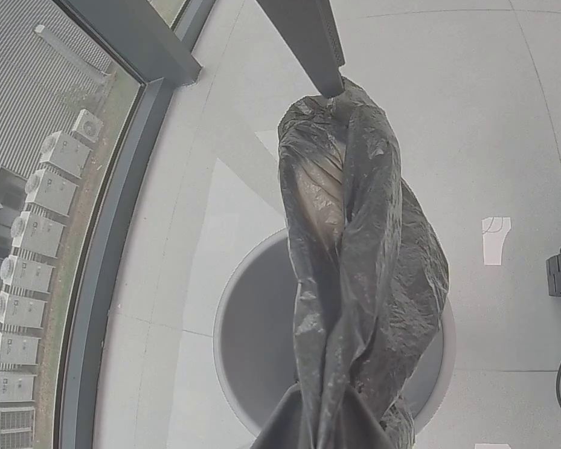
Would you say pixel column 528, row 35 lies more than 900 mm from where the camera is?
no
For this image, is the camera closer to pixel column 260, row 22 or not, when compared with pixel column 555, row 104?
no
What's the length of the vector from pixel column 151, row 292 to pixel column 119, row 213? Use a full sentence.
Measured point to point, pixel column 151, row 292 and pixel column 119, row 213 are 211 mm apart.
please estimate depth for pixel column 151, row 292
Use a full sentence.
The distance from the camera to pixel column 151, row 292 comes out to 651 mm.
Is pixel column 179, row 241 nearer the camera than pixel column 442, row 99 is?
no
Looking at this photo, what's the depth of pixel column 119, row 213? Use a full sentence.
Judging by eye, pixel column 119, row 213 is 714 mm from the camera.
